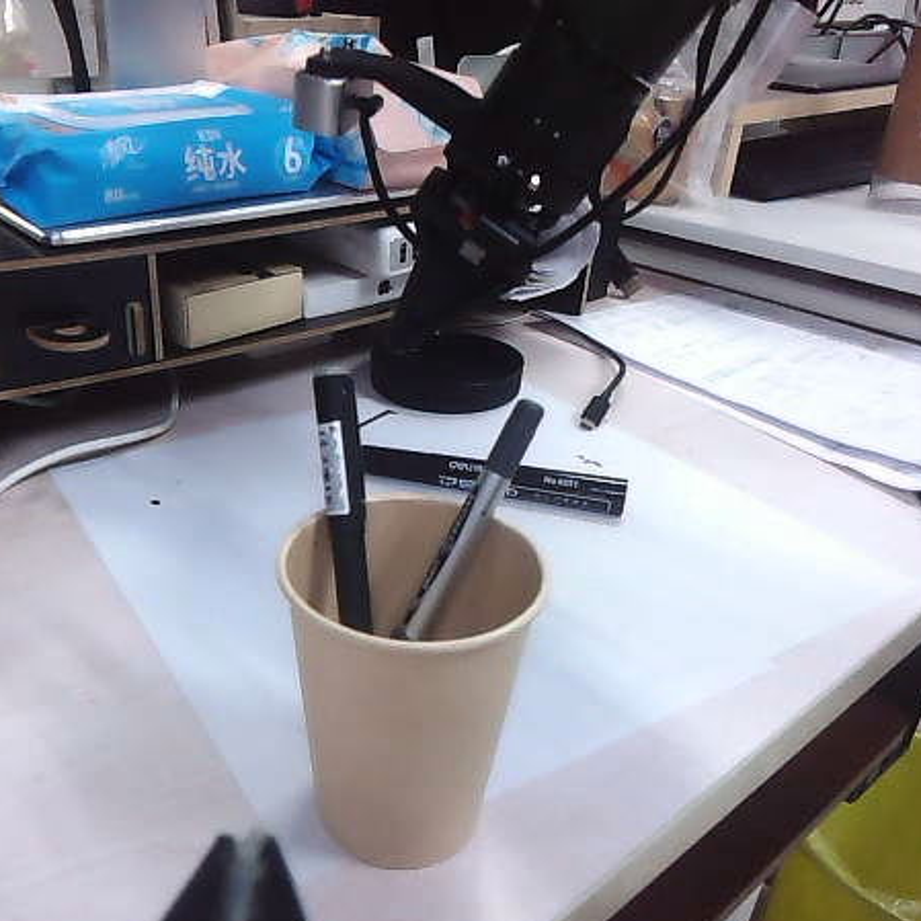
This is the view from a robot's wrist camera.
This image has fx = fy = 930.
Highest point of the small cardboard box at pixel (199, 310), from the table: 7.4 cm
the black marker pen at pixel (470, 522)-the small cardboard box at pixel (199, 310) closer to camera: the black marker pen
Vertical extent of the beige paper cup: 9.5 cm
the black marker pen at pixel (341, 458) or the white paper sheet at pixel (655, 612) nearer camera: the black marker pen
